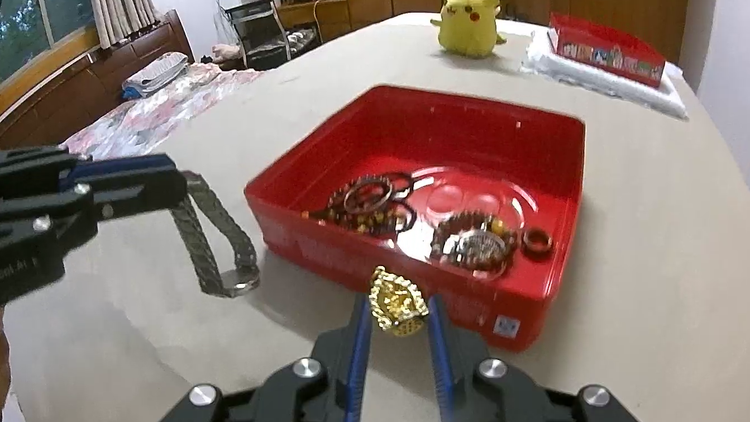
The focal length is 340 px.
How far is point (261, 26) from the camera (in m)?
2.067
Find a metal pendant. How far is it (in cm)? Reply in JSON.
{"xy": [477, 246], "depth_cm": 27.5}
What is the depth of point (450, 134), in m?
0.390
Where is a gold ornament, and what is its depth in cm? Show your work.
Position in the image: (399, 299)
Edge pixels: (382, 330), (408, 279)
Size in the image = √((408 − 382)² + (330 − 279)²) = 57 px
Real size ≈ 2.2 cm
Depth = focal length × real size / size in the image = 340 × 2.2 / 57 = 13.1 cm
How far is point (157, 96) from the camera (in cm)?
167.8
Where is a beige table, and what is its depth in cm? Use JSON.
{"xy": [650, 246], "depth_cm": 26.7}
